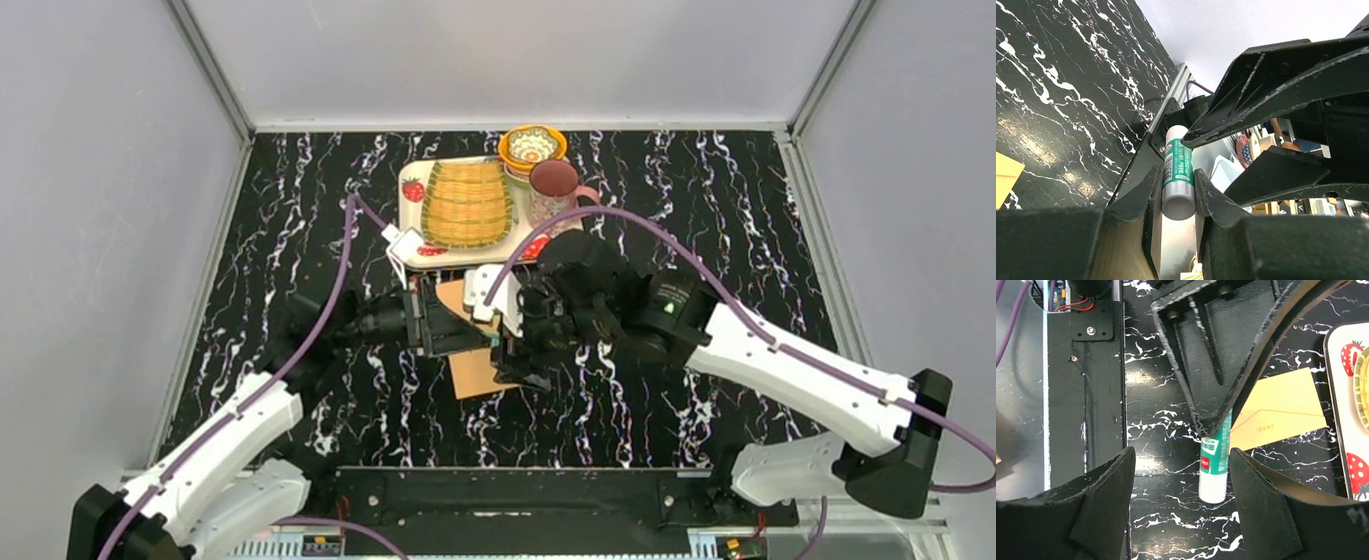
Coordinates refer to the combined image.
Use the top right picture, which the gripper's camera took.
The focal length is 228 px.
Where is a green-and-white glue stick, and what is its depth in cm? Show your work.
Position in the image: (1178, 169)
Opposite edges: (1163, 173), (1192, 173)
Apparent span = 1192 - 1163 = 29 px
Physical span ≈ 1.7 cm
Depth = focal length * physical span / apparent span = 228 * 1.7 / 29 = 13.4 cm
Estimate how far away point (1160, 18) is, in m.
0.695
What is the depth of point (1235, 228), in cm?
4.0
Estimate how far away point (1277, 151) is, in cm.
19.7
